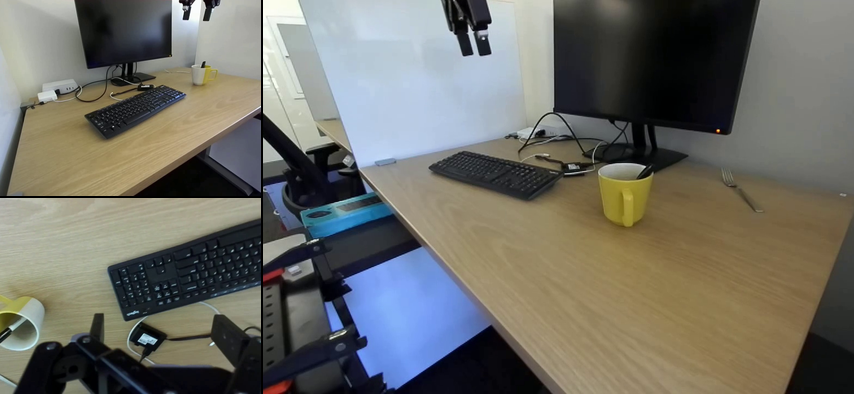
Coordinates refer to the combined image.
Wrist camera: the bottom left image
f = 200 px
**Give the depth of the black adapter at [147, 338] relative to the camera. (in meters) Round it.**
0.52

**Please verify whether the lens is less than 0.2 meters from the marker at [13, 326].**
No

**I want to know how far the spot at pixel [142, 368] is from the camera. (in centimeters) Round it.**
9

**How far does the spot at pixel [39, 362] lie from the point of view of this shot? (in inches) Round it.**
4

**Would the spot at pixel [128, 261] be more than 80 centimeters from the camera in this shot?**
No

